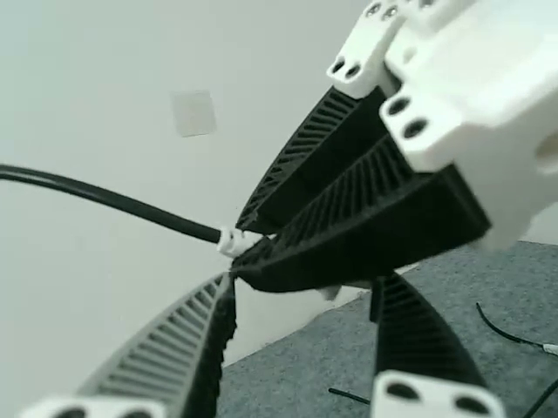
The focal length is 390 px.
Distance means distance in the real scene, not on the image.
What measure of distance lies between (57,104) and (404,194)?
1.603ft

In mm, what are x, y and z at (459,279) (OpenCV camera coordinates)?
(308, 117, 667)

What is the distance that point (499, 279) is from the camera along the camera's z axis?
24.95 inches

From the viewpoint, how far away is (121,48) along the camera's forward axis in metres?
0.492

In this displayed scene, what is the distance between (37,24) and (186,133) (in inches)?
8.00

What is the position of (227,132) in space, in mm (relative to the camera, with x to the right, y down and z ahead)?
(-72, -111, 565)

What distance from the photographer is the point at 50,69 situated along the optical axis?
17.92 inches

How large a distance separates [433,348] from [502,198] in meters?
0.037

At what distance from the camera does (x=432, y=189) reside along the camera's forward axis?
3.03 inches

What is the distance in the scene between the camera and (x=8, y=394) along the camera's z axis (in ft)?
1.483

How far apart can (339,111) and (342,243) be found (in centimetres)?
6.1

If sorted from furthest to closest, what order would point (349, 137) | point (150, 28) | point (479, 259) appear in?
point (479, 259), point (150, 28), point (349, 137)

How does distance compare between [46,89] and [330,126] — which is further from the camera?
[46,89]

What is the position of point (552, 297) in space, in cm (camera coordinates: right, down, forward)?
(38.4, 12.2, 54.8)

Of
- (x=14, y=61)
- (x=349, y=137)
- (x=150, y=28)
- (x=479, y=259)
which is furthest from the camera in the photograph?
(x=479, y=259)

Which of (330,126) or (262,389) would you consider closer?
(330,126)

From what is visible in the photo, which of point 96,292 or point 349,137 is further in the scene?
point 96,292

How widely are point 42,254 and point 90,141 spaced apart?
14.5cm

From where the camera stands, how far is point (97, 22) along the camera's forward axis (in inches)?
18.68

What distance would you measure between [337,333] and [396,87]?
0.522m

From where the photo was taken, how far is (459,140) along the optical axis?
0.074m

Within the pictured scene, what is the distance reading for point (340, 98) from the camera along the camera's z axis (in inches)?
5.46

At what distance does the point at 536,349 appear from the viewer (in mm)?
454
